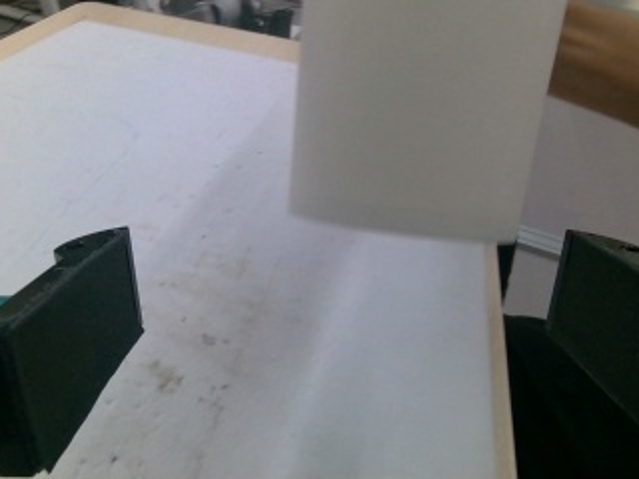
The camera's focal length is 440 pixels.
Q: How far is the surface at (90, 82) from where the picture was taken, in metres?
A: 0.430m
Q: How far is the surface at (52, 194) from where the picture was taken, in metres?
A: 0.312m
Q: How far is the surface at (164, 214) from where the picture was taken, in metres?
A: 0.314m
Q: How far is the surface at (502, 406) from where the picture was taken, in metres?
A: 0.245m
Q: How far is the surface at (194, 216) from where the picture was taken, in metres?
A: 0.315m
